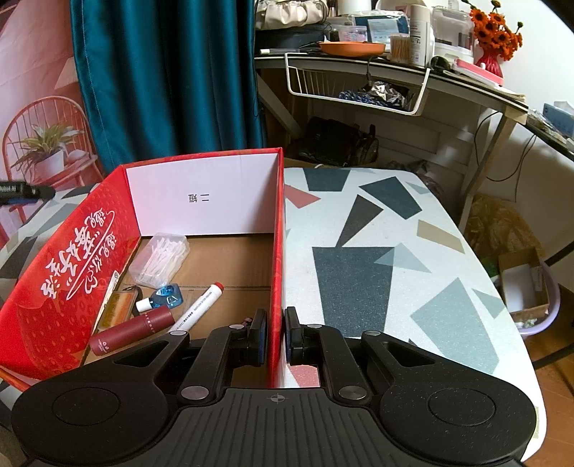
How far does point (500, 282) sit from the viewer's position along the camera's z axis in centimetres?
57.3

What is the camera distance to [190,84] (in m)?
0.471

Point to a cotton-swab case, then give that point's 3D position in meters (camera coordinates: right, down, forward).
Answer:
(159, 259), at (-0.143, 0.010, 0.315)

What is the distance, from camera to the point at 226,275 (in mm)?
315

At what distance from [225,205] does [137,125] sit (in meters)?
0.361

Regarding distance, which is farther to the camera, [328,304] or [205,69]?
[205,69]

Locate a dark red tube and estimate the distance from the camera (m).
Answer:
(131, 329), 0.235 m

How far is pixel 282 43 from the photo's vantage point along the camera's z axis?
1.927 ft

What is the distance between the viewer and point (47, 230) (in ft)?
1.403

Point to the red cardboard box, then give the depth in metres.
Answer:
[64, 284], 0.204 metres

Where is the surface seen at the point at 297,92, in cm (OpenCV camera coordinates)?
(5.7, -40.7, 59.9)

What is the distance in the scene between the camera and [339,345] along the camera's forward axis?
0.261 feet

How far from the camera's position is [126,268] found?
1.047ft

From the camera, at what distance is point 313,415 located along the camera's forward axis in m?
0.049

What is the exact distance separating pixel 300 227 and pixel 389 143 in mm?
829

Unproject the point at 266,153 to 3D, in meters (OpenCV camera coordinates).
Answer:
(-0.010, -0.115, 0.302)

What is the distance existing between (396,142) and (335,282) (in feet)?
2.976

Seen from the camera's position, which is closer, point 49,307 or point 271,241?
point 49,307

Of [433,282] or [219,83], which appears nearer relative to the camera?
[433,282]

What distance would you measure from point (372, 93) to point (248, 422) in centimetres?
67.4

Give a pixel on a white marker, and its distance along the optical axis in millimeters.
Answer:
[197,305], 270 millimeters
